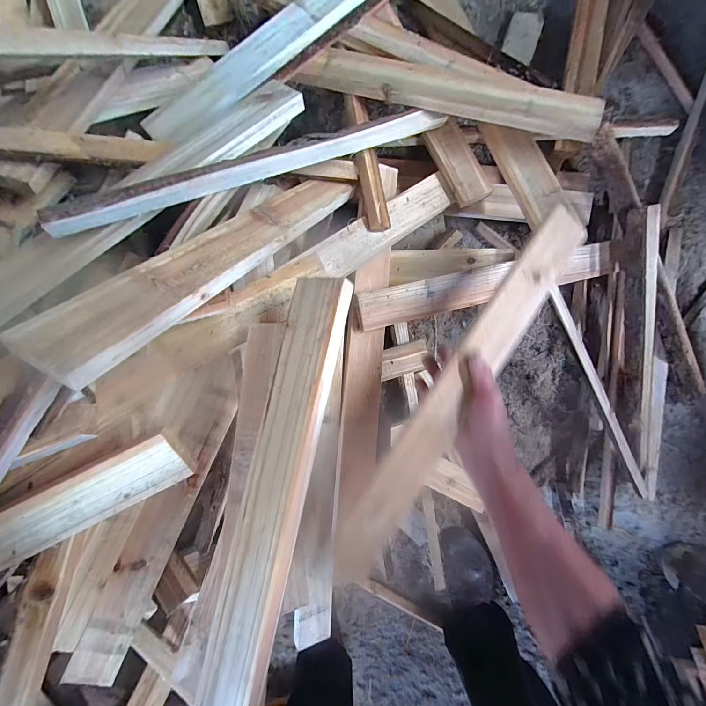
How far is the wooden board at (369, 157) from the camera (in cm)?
44.1
